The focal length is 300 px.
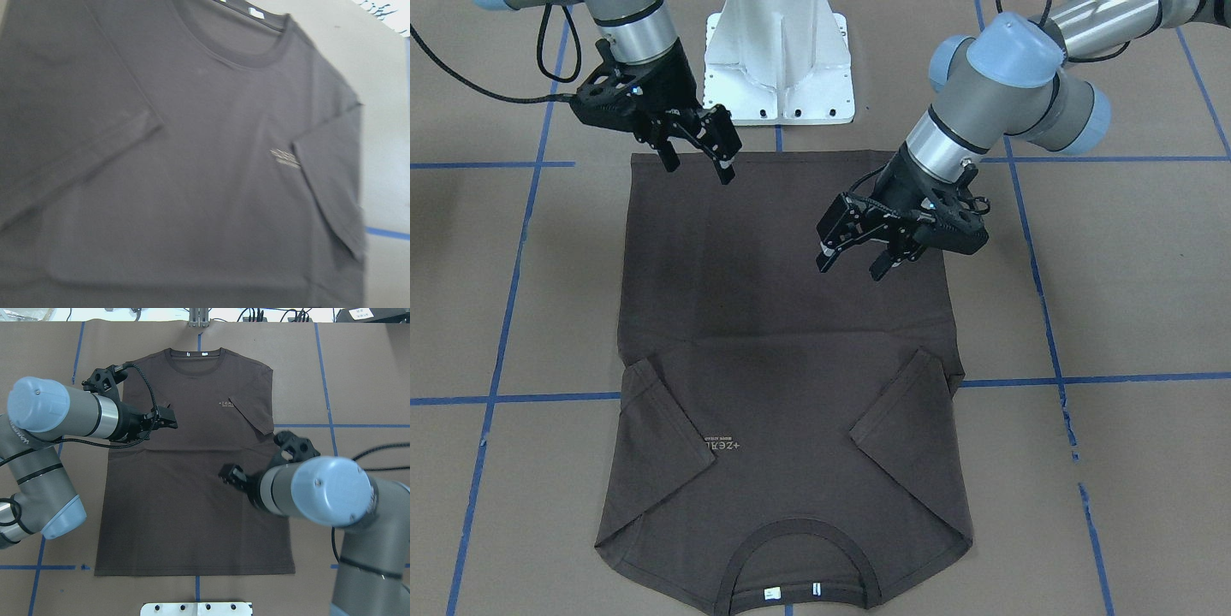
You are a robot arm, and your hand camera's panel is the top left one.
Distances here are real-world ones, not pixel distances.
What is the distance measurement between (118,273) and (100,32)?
0.739 ft

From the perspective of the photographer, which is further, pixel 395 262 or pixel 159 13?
pixel 395 262

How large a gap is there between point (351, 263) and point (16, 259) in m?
0.389

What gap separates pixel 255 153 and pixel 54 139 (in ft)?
0.703

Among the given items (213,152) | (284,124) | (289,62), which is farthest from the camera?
(289,62)

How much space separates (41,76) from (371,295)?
482 millimetres

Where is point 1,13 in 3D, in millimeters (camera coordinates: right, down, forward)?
(-173, -120, 251)

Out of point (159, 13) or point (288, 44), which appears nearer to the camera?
point (159, 13)

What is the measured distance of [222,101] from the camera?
1.137ft

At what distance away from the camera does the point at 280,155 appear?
37.5 cm

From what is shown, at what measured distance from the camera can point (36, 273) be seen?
22.7 cm

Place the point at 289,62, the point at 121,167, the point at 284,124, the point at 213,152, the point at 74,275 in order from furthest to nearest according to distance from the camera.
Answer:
the point at 289,62 > the point at 284,124 > the point at 213,152 > the point at 121,167 > the point at 74,275

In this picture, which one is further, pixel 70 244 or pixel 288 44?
pixel 288 44

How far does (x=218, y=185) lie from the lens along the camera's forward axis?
0.322 metres

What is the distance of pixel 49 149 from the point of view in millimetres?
248

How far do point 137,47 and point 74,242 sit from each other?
0.643 ft

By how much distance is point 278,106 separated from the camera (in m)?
0.391

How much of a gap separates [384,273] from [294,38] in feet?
1.208

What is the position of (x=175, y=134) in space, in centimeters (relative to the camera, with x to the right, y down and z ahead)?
(-3.1, -2.2, 30.9)

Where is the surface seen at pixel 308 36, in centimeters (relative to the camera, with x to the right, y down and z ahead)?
(15.6, -18.0, 45.1)

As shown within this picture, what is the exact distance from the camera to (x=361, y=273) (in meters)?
0.407

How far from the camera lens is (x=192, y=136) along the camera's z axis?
31.8 centimetres

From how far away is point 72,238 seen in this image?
0.800 feet
